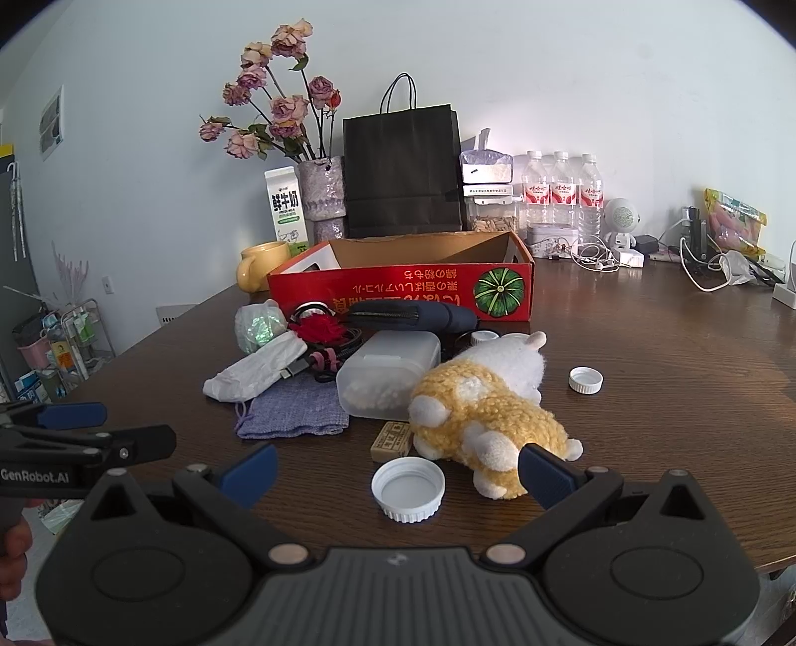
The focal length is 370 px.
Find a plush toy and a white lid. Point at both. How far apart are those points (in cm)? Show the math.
Plush toy: pixel (473, 409), depth ≈ 20.4 cm
White lid: pixel (407, 487), depth ≈ 20.9 cm
Gap in the image plane ≈ 6.0 cm
Depth gap = 20.9 - 20.4 = 0.5 cm
Total distance = sqrt(gap in the image plane^2 + depth gap^2) = sqrt(6.0^2 + 0.5^2) = 6.0 cm
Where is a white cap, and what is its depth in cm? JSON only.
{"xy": [584, 380], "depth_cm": 28.5}
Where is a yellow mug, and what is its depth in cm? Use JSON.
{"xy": [261, 259], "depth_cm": 61.8}
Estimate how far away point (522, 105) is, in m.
0.658
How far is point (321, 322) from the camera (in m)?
0.366
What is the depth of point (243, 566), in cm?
5.0
